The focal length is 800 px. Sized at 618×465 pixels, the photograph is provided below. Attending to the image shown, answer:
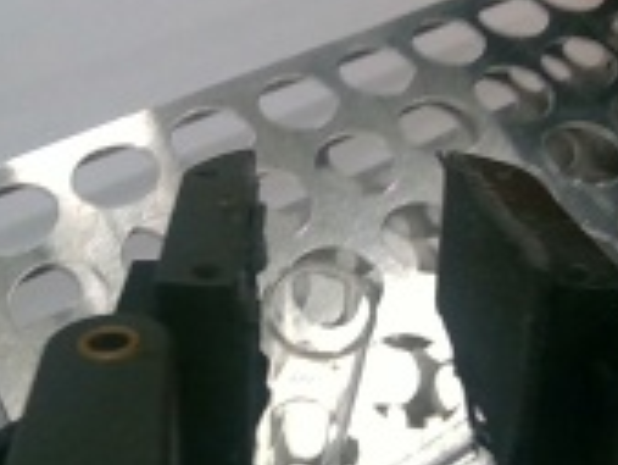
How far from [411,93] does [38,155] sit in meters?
0.087

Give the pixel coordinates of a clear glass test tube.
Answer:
[312,335]

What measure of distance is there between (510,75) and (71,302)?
4.67 inches

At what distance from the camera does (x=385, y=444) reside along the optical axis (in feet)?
0.447

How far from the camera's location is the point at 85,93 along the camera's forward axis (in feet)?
0.952

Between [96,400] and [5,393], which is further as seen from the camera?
[5,393]

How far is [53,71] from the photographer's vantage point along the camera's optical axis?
0.297m

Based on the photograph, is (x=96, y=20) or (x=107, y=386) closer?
(x=107, y=386)

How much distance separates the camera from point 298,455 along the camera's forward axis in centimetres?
13.3

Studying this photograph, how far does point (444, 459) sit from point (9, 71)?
0.232m

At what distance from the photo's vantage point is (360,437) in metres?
0.136

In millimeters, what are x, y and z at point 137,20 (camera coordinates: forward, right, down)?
(319, -70, -87)

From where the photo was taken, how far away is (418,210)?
16.9 cm

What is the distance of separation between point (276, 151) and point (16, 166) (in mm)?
56

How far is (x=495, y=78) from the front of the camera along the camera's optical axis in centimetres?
19.7

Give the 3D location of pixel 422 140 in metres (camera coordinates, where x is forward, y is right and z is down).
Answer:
(0.181, 0.025, -0.021)

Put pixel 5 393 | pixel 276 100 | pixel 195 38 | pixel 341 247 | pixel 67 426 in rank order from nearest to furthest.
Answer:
pixel 67 426 < pixel 5 393 < pixel 341 247 < pixel 276 100 < pixel 195 38

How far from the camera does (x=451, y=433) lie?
0.139m
